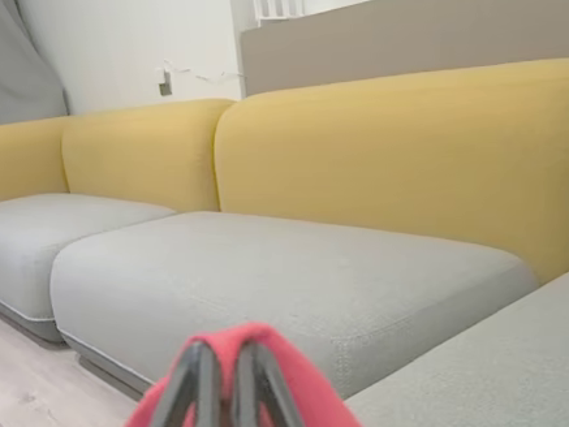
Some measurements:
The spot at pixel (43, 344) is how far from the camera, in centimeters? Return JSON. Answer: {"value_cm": 200.1}
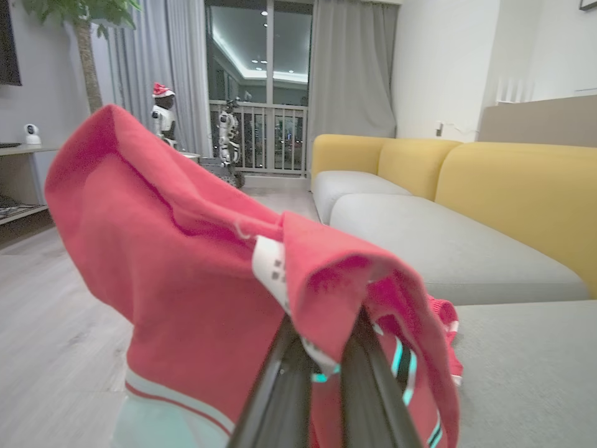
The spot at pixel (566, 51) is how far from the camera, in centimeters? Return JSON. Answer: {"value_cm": 165.9}
